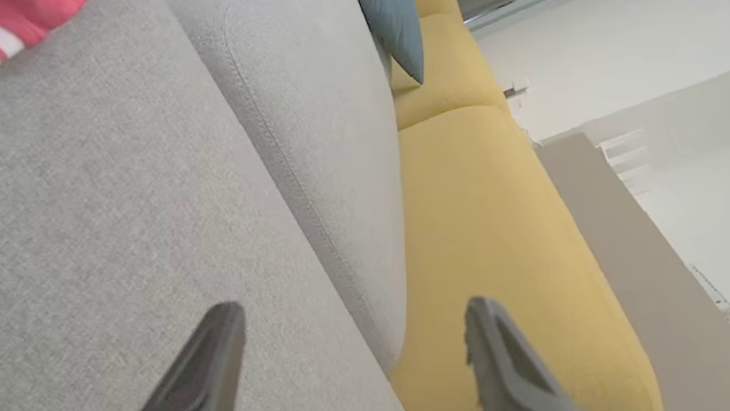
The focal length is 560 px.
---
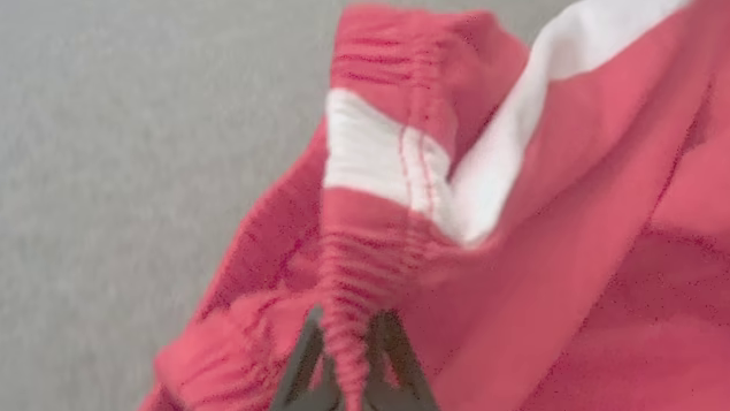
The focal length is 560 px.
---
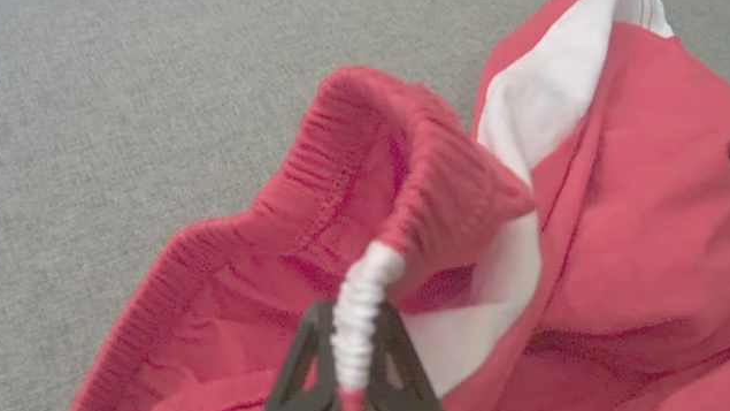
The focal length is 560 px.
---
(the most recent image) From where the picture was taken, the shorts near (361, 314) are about 3.4 in away.
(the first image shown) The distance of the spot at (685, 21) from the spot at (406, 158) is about 62.0 in.
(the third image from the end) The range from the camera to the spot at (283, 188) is 25.4 in.
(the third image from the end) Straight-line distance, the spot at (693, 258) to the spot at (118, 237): 67.0 in.
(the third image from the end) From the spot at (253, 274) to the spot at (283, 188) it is 12.5 in.
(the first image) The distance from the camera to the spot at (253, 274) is 13.2 in.
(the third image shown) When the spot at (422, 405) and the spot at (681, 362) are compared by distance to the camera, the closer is the spot at (422, 405).
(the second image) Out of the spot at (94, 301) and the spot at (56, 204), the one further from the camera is the spot at (56, 204).
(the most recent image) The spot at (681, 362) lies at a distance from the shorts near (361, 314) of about 4.1 in.
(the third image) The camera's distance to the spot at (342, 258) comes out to 5.4 in.
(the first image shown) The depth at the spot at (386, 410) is 19.8 in.
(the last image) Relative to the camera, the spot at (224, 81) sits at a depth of 9.3 in.
